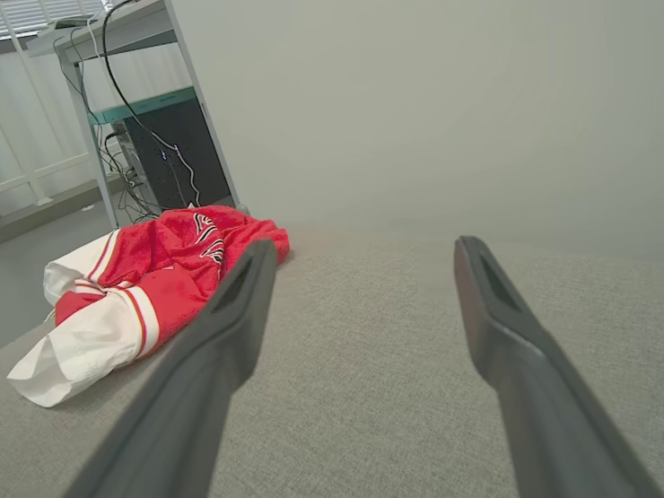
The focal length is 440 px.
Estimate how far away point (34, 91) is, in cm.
213.2
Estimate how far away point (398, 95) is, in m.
0.749
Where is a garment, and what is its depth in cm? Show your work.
Position in the image: (145, 285)
Edge pixels: (37, 343), (262, 219)
Size in pixels = √((262 - 37)² + (343 - 219)²) = 257 px
Actual size ≈ 25.0 cm
Distance from the camera = focal length × actual size / size in pixels = 440 × 25.0 / 257 = 42.8 cm
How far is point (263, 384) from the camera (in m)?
0.307
